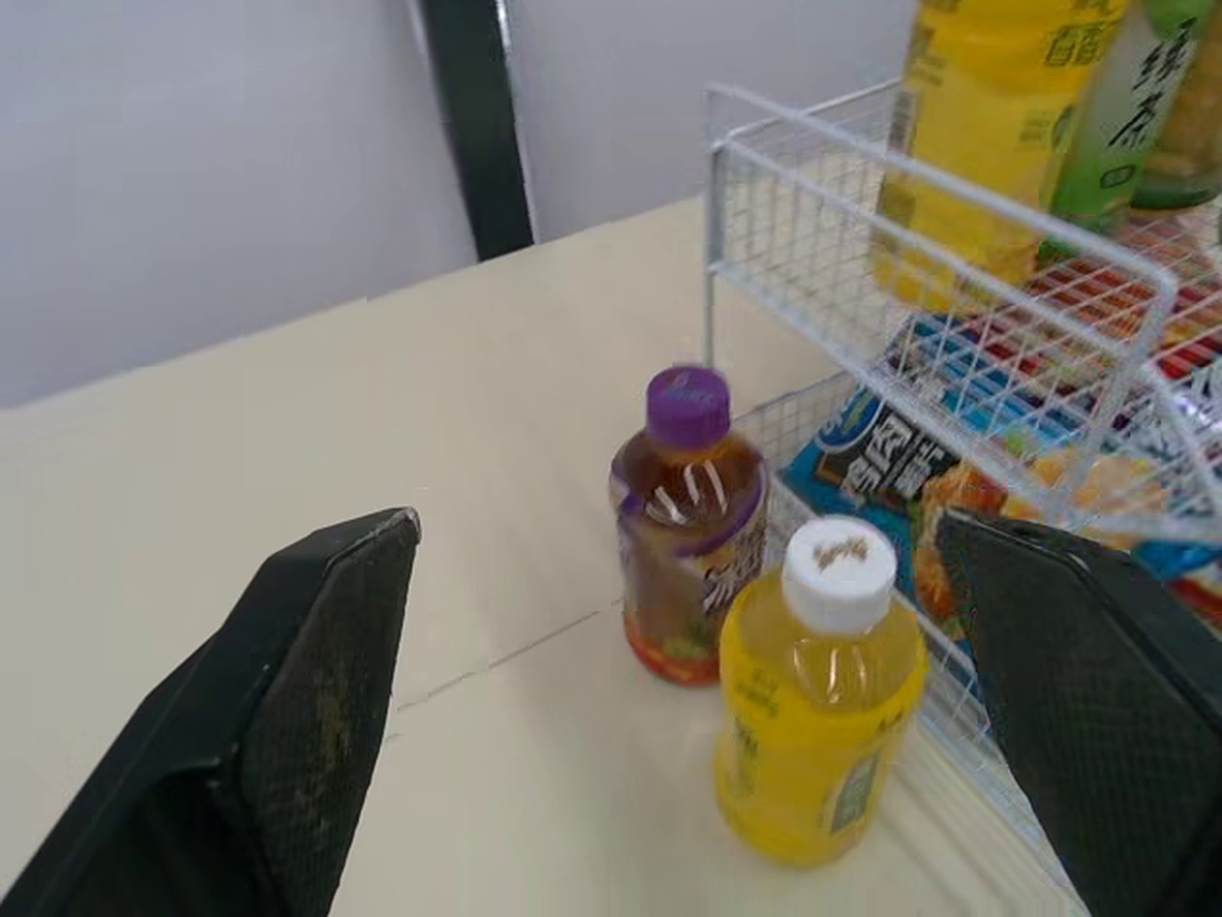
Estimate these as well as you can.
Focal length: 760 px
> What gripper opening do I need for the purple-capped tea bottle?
approximately 5.8 centimetres
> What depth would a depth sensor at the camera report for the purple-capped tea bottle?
approximately 27.7 centimetres
